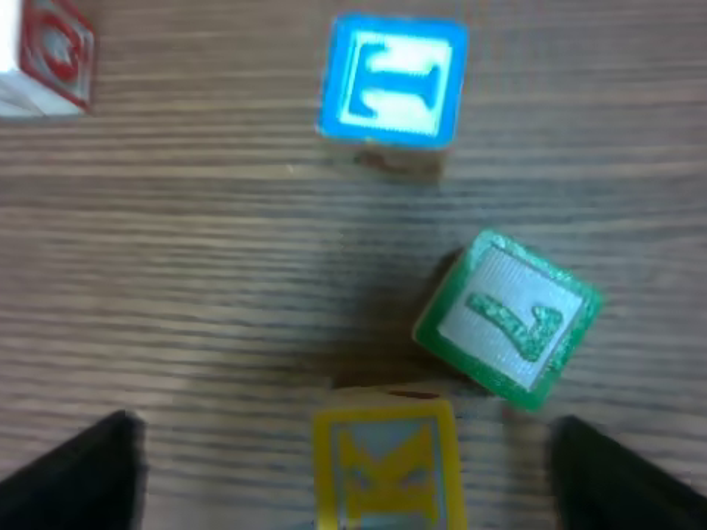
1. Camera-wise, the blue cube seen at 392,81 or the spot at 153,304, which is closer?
the blue cube seen at 392,81
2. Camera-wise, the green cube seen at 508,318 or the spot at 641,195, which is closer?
the green cube seen at 508,318
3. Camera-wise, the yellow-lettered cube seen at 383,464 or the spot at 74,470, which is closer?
the spot at 74,470
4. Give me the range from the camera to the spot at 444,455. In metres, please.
0.097 metres
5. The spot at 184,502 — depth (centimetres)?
13.4 centimetres
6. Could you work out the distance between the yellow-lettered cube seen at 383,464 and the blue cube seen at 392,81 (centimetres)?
8.2 centimetres
